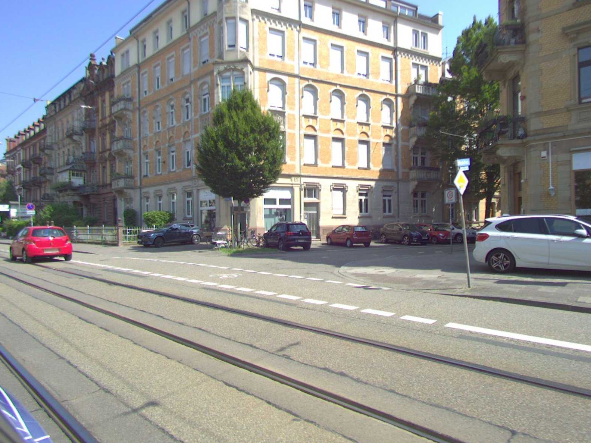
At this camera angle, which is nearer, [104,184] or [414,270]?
[414,270]

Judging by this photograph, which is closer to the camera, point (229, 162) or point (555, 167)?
point (555, 167)

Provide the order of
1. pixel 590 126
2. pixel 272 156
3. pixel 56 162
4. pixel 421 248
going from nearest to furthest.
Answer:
pixel 590 126
pixel 272 156
pixel 421 248
pixel 56 162

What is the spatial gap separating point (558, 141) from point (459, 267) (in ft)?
21.5

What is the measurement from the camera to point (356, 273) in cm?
1147

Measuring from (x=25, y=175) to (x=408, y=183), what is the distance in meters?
67.2

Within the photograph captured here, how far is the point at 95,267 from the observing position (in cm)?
1358

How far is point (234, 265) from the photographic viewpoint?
44.9 ft

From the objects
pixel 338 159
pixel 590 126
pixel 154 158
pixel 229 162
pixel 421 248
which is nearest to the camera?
pixel 590 126

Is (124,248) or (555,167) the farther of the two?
(124,248)

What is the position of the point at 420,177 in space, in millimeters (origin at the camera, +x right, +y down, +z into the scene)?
(11206, -3786, 32898)

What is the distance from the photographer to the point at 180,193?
31690 mm

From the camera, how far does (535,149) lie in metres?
13.9

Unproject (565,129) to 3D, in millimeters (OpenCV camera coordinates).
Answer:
(9798, -3246, 13213)

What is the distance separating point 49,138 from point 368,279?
6250 centimetres

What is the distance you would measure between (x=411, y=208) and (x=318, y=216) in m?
9.58

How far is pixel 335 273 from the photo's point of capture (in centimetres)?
1155

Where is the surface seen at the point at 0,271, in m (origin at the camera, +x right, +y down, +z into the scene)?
(-9.92, 1.64, 12.86)

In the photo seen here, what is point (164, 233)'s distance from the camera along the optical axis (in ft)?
80.8

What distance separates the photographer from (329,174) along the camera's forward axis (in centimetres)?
3014

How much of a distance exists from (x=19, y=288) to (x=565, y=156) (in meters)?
17.4

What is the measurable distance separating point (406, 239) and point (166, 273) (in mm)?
18810

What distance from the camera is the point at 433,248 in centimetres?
2318
